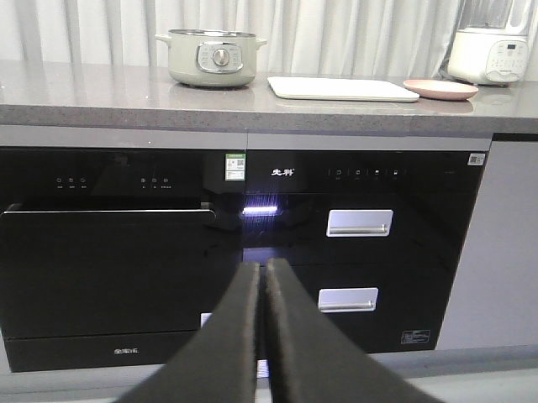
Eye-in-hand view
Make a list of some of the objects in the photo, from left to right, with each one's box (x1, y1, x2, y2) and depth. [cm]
- beige cooking pot: [155, 29, 266, 87], 104.0 cm
- pink plate: [404, 80, 478, 101], 110.4 cm

